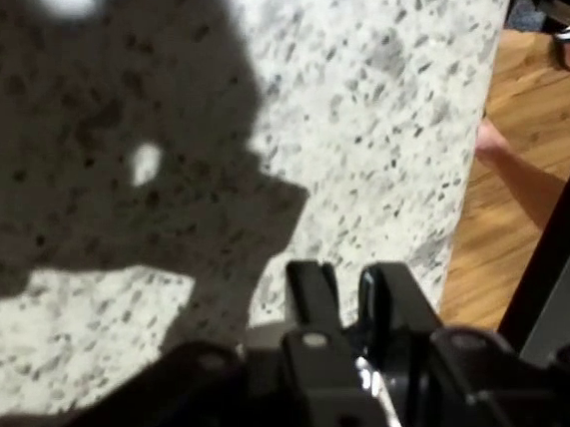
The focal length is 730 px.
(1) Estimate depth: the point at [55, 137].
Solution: 133 millimeters
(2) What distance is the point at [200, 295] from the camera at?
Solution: 182 millimeters
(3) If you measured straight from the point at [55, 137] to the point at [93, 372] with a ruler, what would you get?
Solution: 69 millimeters
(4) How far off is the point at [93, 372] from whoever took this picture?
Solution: 176 millimeters
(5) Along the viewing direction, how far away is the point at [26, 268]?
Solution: 147 millimeters
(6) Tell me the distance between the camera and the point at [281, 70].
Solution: 155 millimeters
